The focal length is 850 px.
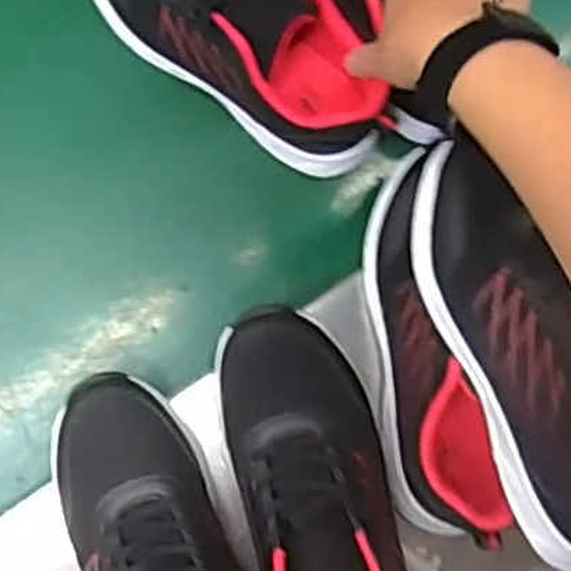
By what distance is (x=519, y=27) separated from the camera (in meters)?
0.388

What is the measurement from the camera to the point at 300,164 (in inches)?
24.70

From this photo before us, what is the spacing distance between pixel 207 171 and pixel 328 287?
0.127 meters

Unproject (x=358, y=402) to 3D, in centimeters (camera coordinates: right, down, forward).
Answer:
(4.6, 7.5, 55.2)

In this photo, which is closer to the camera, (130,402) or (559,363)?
(559,363)

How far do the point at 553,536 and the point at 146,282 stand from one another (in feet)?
1.059

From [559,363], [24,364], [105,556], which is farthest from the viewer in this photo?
[24,364]

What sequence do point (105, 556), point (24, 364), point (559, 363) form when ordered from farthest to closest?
point (24, 364)
point (105, 556)
point (559, 363)

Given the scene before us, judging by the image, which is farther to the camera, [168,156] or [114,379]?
[168,156]

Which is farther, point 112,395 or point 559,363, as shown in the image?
point 112,395

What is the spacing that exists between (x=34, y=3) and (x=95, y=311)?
9.22 inches

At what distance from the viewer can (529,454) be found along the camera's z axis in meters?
0.490

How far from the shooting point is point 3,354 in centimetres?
59.4

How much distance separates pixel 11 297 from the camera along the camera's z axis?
605 millimetres

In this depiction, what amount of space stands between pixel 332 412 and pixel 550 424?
0.421 feet

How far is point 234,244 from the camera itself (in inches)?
25.08

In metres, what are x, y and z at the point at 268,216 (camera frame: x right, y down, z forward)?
(-0.014, -0.052, 0.636)

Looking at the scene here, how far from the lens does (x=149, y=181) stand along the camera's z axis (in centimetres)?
63.5

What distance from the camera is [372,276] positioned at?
0.604 m

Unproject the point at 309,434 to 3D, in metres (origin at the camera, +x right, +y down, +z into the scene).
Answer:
(0.014, 0.091, 0.523)

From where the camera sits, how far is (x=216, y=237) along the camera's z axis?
638 millimetres

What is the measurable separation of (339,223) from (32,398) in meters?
0.255

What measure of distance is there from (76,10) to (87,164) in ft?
0.378
